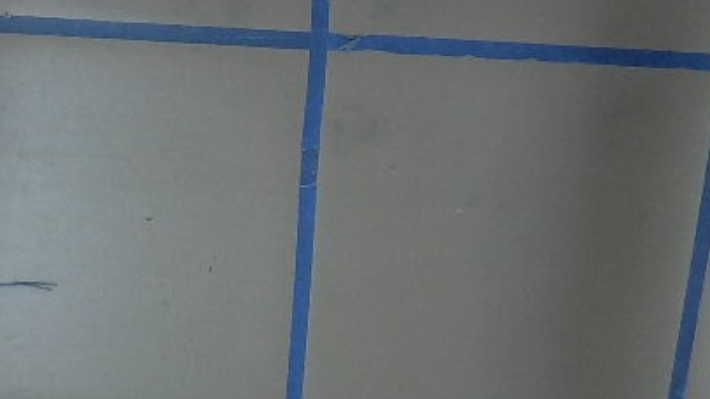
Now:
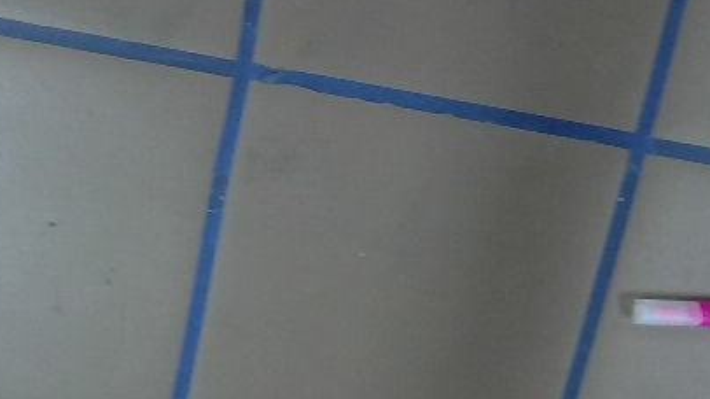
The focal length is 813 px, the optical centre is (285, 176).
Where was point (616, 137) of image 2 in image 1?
[706, 61]
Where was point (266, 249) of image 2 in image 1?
[363, 218]
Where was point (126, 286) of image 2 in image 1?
[228, 271]
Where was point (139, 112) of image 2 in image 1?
[220, 97]
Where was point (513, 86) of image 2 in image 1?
[595, 21]
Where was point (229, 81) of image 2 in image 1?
[307, 54]
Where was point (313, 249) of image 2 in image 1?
[410, 212]
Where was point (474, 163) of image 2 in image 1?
[564, 105]
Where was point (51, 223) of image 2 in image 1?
[147, 218]
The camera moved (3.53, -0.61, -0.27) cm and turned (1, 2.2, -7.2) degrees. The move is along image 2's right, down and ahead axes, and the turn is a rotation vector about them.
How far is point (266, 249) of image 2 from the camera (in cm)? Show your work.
In image 1: (363, 218)
Lens distortion: small
Corrected for the turn = (363, 218) rotated by (-1, -2.2, 7.2) degrees = (325, 240)
Parallax in x = 325 - 266 = 59 px
Pixels from centre = 325 - 285 = 40 px
Depth = (focal length * move right - pixels from centre * move ahead) / parallax = (813 * 3.53 - 40 * (-0.27)) / 59 = (2869.89 - (-10.8)) / 59 = 2880.69 / 59 = 48.8 cm
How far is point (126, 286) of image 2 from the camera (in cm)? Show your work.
In image 1: (228, 271)
Lens distortion: small
Corrected for the turn = (228, 271) rotated by (-1, -2.2, 7.2) degrees = (184, 276)
Parallax in x = 184 - 126 = 58 px
Pixels from centre = 184 - 285 = -101 px
Depth = (focal length * move right - pixels from centre * move ahead) / parallax = (813 * 3.53 - (-101) * (-0.27)) / 58 = (2869.89 - 27.27) / 58 = 2842.62 / 58 = 49.0 cm
